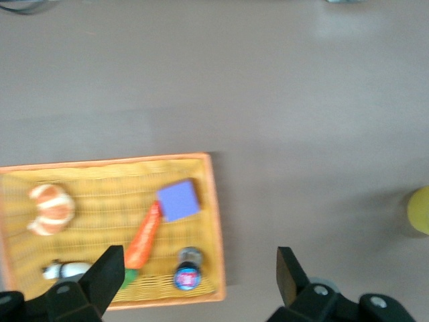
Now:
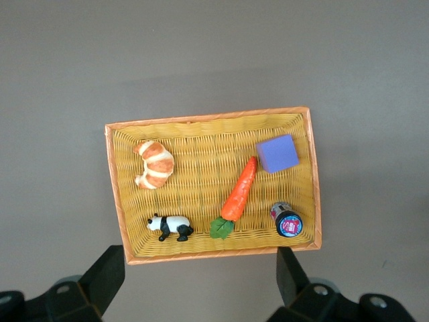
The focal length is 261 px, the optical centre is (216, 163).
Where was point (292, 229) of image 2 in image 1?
[190, 282]
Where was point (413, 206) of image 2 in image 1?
[327, 249]
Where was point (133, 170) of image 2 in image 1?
[26, 215]
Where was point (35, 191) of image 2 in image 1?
out of view
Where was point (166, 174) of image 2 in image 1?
[61, 221]
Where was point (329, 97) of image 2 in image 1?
[240, 138]
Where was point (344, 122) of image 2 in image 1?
[255, 164]
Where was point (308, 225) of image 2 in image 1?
[214, 274]
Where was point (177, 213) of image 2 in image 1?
[80, 259]
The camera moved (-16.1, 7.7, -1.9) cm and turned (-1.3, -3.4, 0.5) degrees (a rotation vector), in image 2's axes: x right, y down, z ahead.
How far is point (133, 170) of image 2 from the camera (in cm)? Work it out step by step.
Same point in image 1: (26, 215)
Lens distortion: small
With the camera's turn undone = (26, 215) rotated by (1.3, 3.4, -0.5) degrees = (50, 208)
Shift in x = 50 - 133 = -83 px
Pixels from centre = 50 - 216 = -166 px
Depth = (focal length * move right - pixels from centre * move ahead) / shift = (261 * (-16.1) - (-166) * (-1.9)) / (-83) = (-4202.1 - 315.4) / (-83) = -4517.5 / (-83) = 54.4 cm
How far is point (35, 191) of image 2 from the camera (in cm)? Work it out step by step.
Same point in image 1: out of view, so can't triangulate
Depth by eye ≈ 57.0 cm
